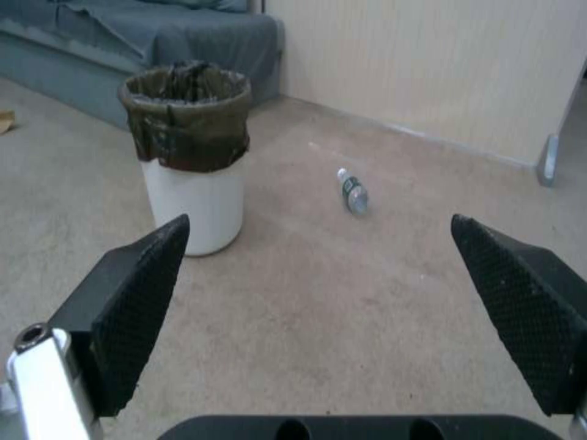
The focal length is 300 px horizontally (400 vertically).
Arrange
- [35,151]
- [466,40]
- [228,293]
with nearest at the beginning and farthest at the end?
[228,293], [35,151], [466,40]

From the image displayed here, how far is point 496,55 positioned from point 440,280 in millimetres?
852

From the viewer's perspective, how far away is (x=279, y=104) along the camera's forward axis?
1.453 metres

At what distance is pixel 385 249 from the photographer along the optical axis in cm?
68.9

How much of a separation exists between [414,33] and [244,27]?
2.262 feet

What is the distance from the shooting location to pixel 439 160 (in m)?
1.125

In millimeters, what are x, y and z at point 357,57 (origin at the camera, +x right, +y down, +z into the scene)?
(289, -550, 1338)

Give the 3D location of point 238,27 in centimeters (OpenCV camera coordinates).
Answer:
(-21.7, -56.7, 116.8)

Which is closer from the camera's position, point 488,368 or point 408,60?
point 488,368

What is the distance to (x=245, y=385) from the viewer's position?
0.418 metres

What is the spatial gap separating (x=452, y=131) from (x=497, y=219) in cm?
50.7

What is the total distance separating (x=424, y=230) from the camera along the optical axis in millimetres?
758

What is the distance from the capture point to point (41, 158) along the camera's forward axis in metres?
0.875

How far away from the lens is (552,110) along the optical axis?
1065 millimetres

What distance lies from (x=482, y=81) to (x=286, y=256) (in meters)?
1.006

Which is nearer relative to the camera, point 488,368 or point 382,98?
point 488,368

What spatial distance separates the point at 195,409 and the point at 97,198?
0.583 m

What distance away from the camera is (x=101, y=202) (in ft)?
2.501

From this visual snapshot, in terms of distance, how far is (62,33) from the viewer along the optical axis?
104.3 cm

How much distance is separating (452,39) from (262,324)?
3.729 ft

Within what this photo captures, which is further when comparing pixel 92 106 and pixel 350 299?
pixel 92 106

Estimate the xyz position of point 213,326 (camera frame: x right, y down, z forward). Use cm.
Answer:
(-13.0, 13.1, 48.8)

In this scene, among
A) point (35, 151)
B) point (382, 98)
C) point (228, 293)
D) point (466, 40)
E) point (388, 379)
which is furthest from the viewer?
point (382, 98)
